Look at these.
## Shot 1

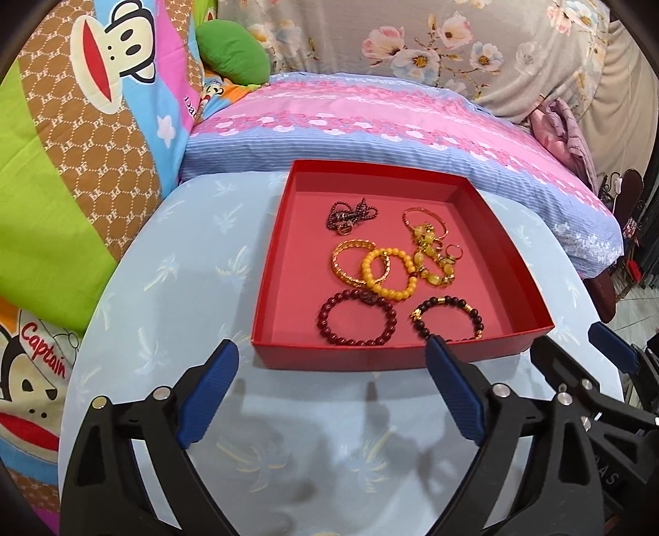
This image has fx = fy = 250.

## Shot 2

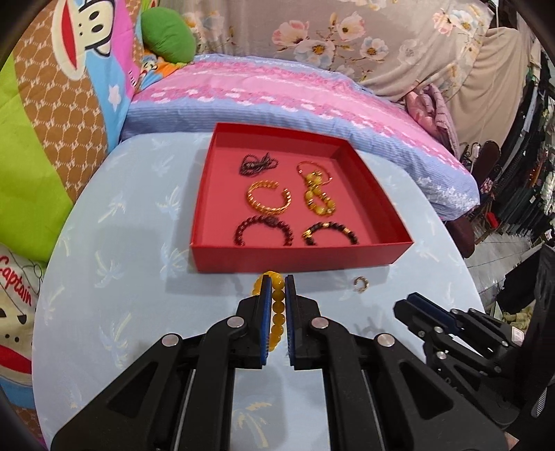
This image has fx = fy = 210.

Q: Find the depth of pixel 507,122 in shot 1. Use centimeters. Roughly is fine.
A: Estimated at 81 centimetres.
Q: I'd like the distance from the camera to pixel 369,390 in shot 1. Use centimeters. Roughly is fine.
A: Depth: 17 centimetres.
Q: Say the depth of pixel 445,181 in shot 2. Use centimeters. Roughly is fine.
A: Pixel 445,181 in shot 2 sits about 53 centimetres away.
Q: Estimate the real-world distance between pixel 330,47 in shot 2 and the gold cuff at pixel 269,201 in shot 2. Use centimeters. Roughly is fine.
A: roughly 112 centimetres
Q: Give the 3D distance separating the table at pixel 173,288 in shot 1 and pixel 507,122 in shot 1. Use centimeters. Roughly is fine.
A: Close to 134 centimetres.
